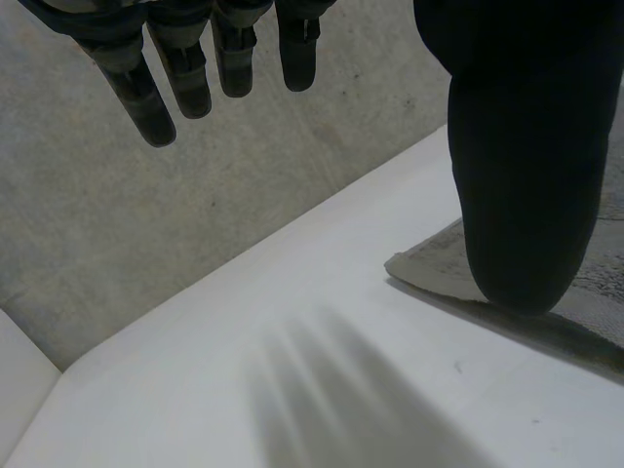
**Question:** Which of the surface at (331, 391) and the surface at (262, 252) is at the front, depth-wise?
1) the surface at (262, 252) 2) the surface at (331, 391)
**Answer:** 2)

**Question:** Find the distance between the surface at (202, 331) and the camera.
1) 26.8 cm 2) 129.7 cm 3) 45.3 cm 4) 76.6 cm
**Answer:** 3)

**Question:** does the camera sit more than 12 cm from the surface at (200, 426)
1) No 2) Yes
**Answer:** 2)

